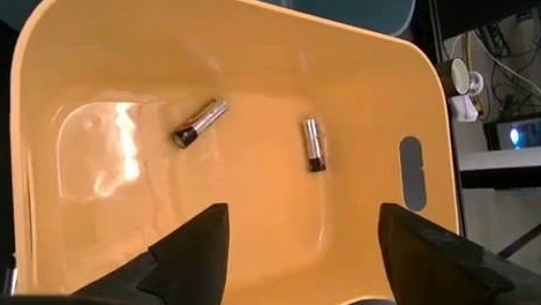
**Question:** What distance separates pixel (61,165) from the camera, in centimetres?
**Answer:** 22.8

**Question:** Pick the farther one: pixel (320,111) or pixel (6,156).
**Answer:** pixel (320,111)

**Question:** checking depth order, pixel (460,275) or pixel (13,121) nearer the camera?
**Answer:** pixel (460,275)

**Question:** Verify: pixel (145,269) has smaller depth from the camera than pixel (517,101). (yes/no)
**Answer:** Yes.

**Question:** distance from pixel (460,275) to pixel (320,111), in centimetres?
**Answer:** 29.0

